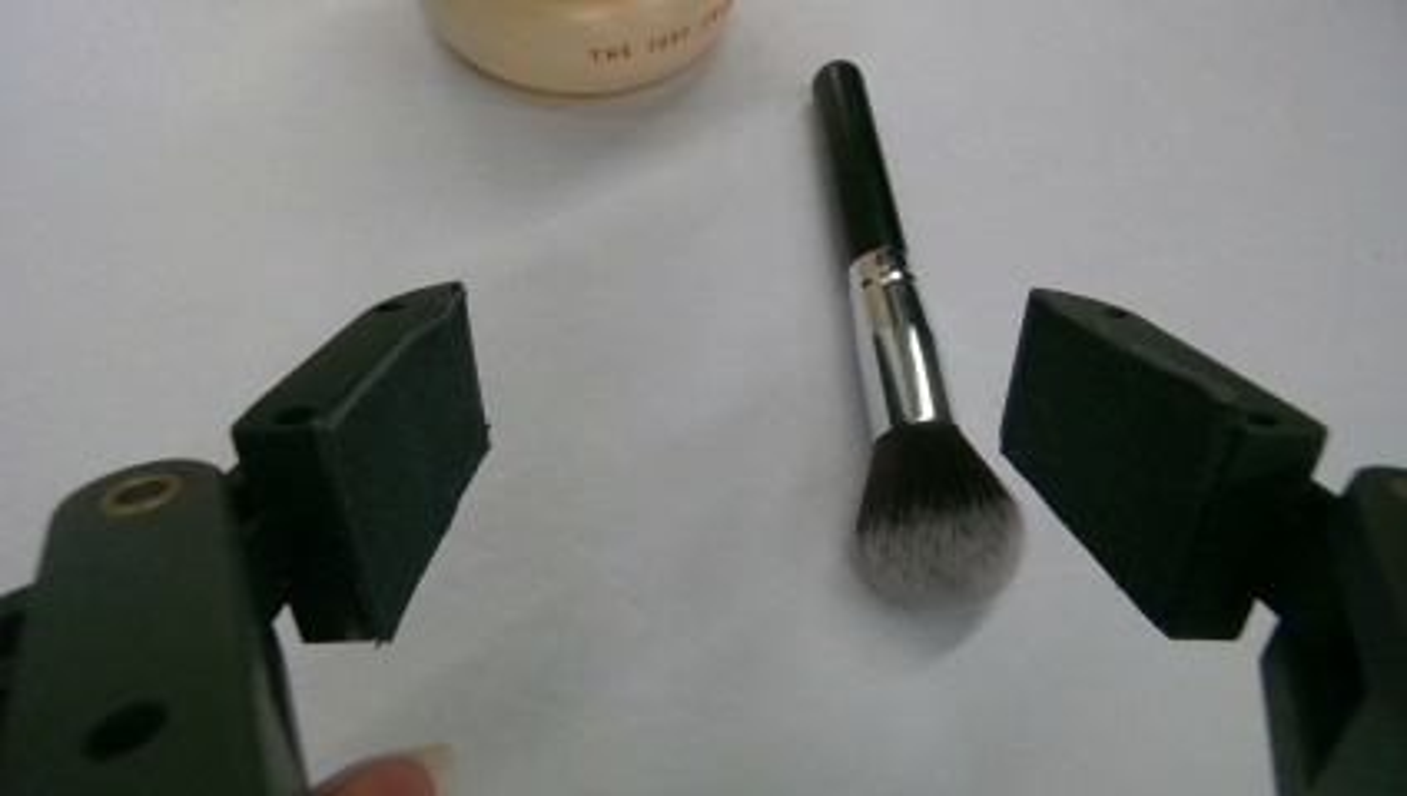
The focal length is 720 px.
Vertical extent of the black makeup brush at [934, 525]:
0.024 m
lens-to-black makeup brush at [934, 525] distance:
0.145 m
